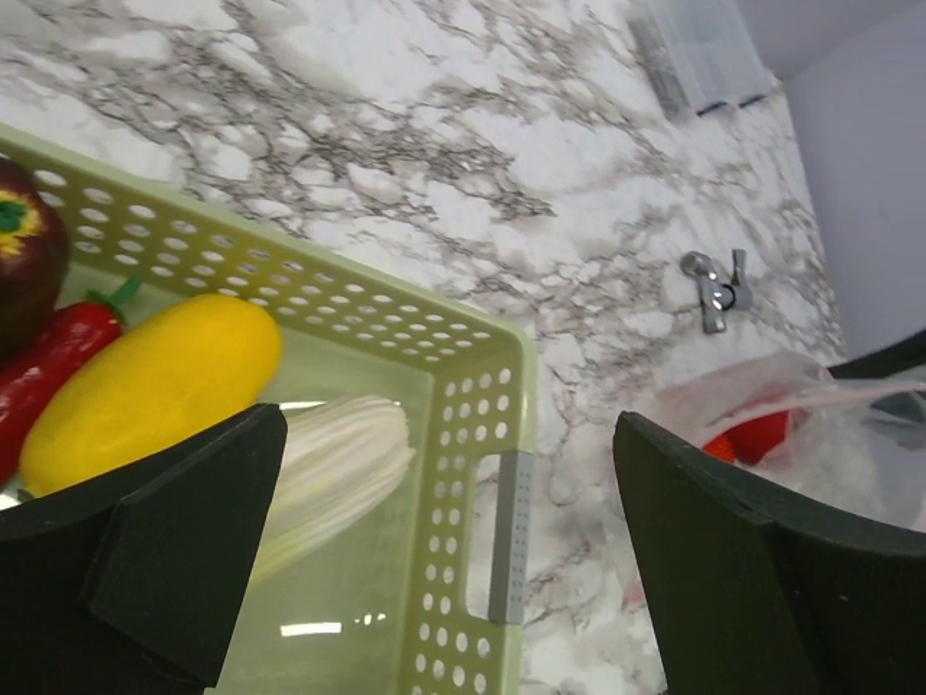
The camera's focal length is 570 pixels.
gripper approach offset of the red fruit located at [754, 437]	17 cm
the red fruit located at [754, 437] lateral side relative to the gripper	right
